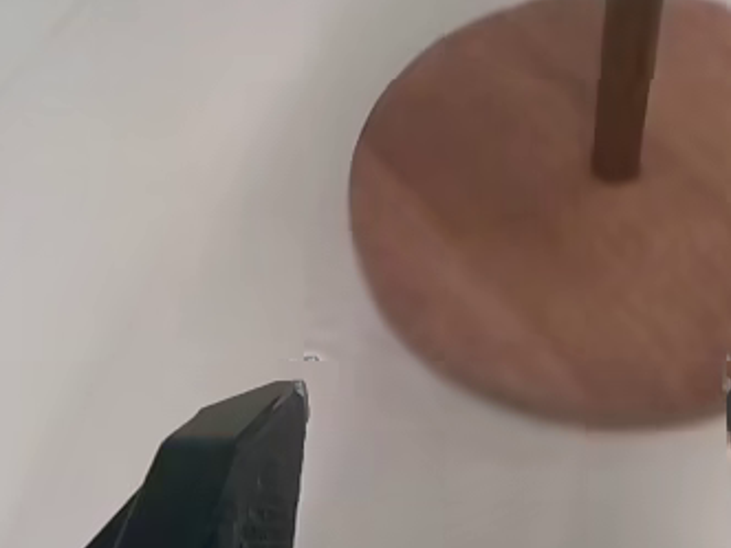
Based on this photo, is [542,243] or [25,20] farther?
[25,20]

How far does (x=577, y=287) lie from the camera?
0.205m

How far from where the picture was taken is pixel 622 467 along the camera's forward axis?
188mm

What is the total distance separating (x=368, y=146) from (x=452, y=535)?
0.109 m

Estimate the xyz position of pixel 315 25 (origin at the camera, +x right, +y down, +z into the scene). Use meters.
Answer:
(-0.015, -0.080, 0.289)

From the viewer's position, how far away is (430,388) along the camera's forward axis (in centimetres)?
20.9

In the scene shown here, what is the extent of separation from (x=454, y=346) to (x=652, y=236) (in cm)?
5.6

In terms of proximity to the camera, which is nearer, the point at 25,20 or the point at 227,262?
the point at 227,262

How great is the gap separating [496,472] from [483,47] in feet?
0.416

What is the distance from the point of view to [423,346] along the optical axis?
0.672 ft

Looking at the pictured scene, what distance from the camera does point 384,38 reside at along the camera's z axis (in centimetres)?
27.8

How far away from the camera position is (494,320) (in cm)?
20.5

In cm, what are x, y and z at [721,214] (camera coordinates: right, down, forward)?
(8.7, -1.5, 20.8)

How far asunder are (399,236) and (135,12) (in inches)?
5.91

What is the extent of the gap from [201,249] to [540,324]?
0.099 m

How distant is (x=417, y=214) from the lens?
0.743ft

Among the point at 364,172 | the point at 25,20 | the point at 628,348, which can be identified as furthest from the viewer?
the point at 25,20

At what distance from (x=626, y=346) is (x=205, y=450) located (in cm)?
13.8

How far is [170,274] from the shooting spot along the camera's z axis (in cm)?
24.5

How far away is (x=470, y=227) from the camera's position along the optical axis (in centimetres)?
22.1

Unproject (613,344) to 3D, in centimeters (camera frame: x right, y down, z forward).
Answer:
(5.7, 1.6, 19.5)

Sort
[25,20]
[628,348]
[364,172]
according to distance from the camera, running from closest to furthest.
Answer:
1. [628,348]
2. [364,172]
3. [25,20]

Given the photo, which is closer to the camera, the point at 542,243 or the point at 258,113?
the point at 542,243
